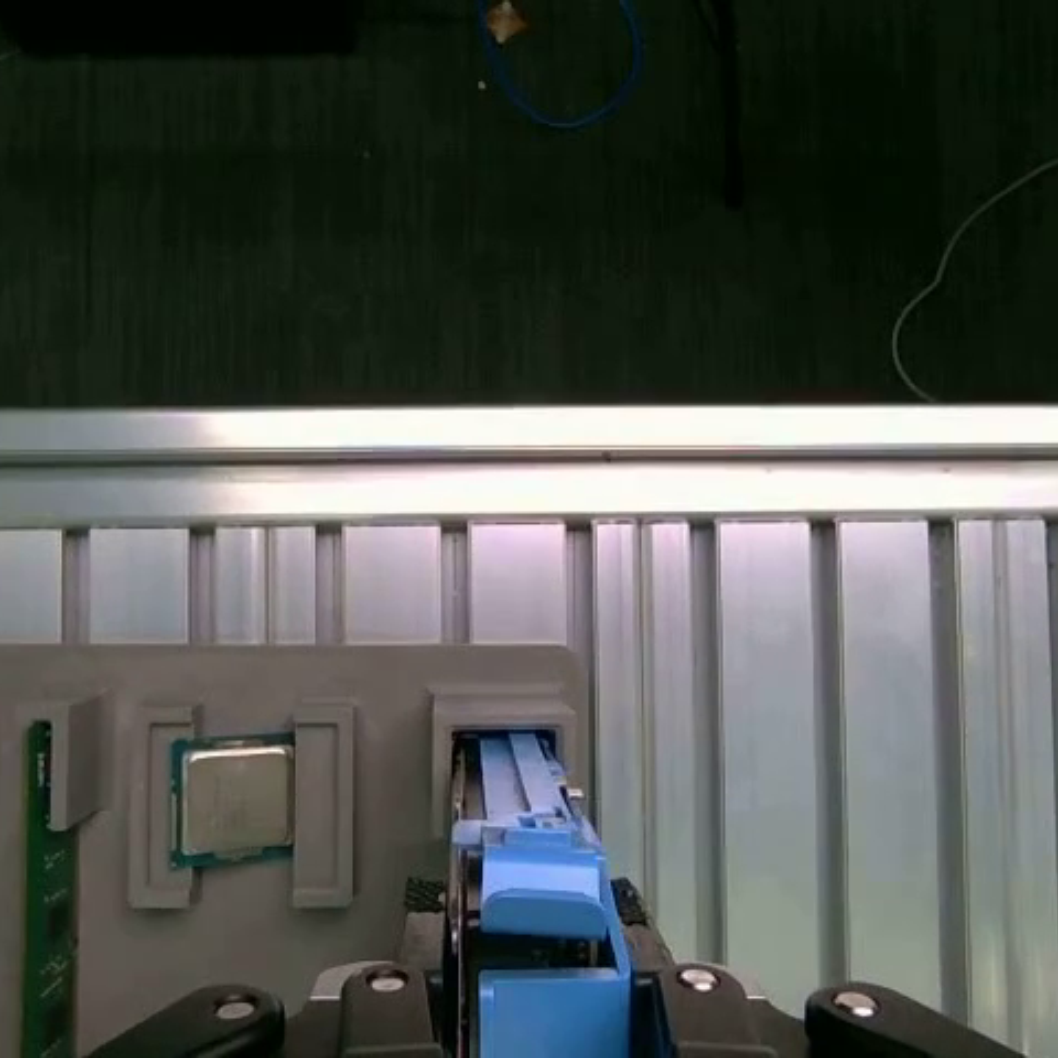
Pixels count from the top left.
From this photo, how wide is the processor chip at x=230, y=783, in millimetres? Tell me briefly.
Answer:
In reality, the processor chip at x=230, y=783 is 33 mm wide.
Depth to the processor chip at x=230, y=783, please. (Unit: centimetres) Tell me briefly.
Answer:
Looking through the camera, the processor chip at x=230, y=783 is about 25.4 cm away.
